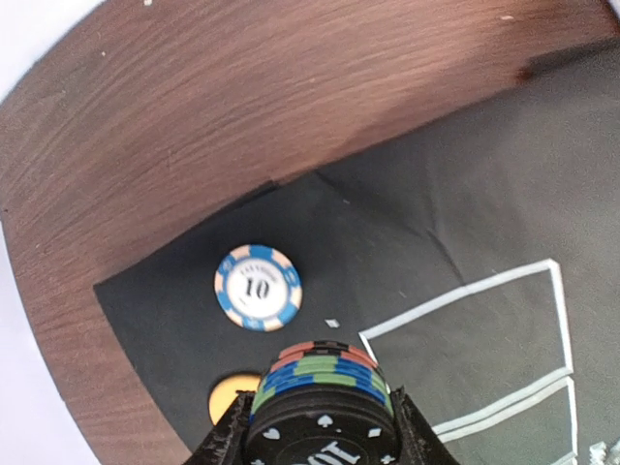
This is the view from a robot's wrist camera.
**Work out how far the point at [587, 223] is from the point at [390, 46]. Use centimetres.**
11.8 centimetres

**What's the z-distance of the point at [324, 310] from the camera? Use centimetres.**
14.5 centimetres

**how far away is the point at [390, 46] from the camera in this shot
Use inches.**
5.1 inches

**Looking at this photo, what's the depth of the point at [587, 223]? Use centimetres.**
10.6 centimetres

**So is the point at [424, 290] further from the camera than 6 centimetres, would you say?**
yes

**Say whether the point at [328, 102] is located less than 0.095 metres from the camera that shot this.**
no

